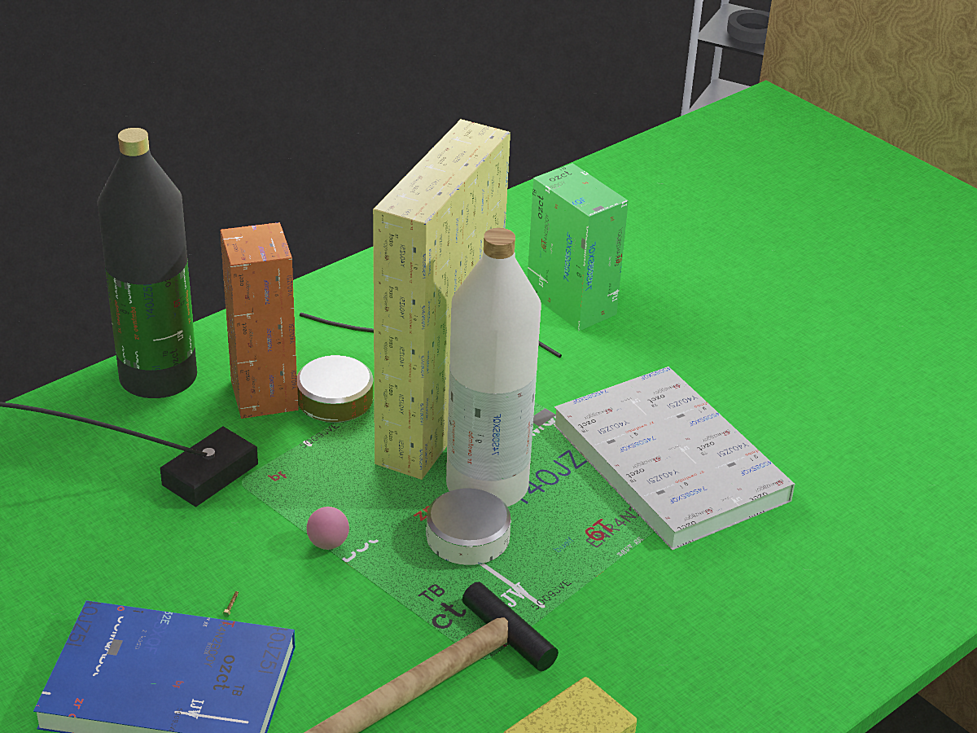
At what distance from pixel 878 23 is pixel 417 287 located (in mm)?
1002

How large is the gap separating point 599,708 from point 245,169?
2727mm

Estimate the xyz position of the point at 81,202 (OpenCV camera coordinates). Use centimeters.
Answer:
(-94.5, -38.1, 388.5)

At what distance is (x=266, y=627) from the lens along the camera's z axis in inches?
61.84

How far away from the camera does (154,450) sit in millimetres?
1802

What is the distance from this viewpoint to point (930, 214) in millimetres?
2239

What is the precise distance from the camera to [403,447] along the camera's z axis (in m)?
1.763

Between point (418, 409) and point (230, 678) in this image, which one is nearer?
point (230, 678)

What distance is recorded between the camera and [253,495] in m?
1.751

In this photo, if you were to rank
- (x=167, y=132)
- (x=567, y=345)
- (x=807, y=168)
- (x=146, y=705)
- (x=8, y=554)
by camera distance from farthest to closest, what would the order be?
1. (x=167, y=132)
2. (x=807, y=168)
3. (x=567, y=345)
4. (x=8, y=554)
5. (x=146, y=705)

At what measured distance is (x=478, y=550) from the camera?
166.3cm

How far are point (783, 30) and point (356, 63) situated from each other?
2190mm

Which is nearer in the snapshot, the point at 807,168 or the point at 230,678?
the point at 230,678

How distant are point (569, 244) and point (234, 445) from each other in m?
0.465

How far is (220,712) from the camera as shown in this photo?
148.8cm

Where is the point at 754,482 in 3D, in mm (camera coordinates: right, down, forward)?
(279, 122, 1757)

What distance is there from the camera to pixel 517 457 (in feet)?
5.630

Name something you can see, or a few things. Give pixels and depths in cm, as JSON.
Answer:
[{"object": "can", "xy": [468, 526], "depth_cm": 167.4}, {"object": "hammer", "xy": [449, 662], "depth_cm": 154.6}]
